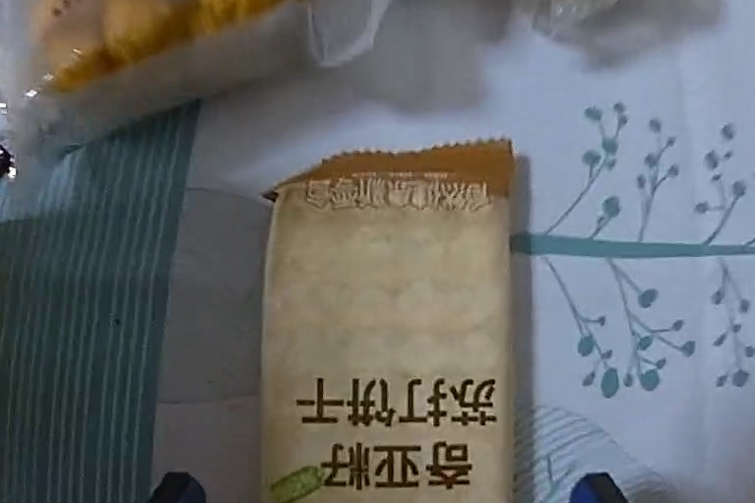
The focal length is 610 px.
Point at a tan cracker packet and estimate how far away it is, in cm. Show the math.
Location: (391, 402)
Endpoints: (259, 402), (514, 399)
Apparent size = sqrt((514 - 259)**2 + (402 - 399)**2) = 255 px
True size ~ 6.1 cm
Depth = focal length * true size / apparent size = 610 * 6.1 / 255 = 14.6 cm
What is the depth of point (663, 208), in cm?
16.0
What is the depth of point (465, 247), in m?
0.145
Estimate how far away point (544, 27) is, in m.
0.169
